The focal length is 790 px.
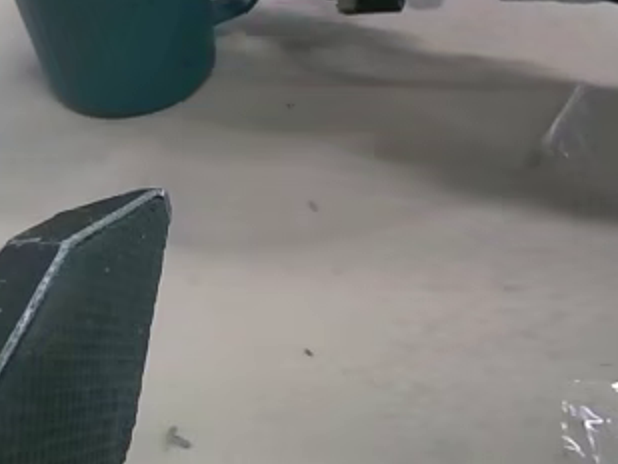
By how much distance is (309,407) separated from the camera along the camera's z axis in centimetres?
23.3

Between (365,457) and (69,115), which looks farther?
(69,115)

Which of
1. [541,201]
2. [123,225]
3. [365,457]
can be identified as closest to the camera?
[123,225]

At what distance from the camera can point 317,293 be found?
0.853ft

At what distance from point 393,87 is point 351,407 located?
0.149m

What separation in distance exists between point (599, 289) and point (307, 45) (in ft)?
0.565

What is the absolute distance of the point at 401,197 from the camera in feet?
0.940

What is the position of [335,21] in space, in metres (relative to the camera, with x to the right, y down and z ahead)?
(0.012, -0.099, 0.364)

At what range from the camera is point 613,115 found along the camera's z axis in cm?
31.0

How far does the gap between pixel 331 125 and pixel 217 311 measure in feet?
0.318

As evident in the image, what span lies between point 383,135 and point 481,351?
104 millimetres

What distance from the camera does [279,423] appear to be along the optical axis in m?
0.230

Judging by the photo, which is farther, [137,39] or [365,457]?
[137,39]

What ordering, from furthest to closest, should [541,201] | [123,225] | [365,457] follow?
[541,201] > [365,457] > [123,225]

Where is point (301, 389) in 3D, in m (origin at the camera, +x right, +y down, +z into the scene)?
(-0.002, 0.046, 0.237)

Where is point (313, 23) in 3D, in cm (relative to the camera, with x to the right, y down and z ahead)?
(0.2, -9.8, 36.4)

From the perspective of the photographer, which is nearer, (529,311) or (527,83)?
(529,311)

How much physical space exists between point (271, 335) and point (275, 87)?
12.5cm

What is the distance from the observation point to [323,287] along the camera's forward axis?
10.28 inches

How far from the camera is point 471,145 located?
303 millimetres

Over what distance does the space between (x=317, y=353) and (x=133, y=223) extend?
0.160 meters

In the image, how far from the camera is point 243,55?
0.350 m

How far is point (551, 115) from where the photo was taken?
1.024ft
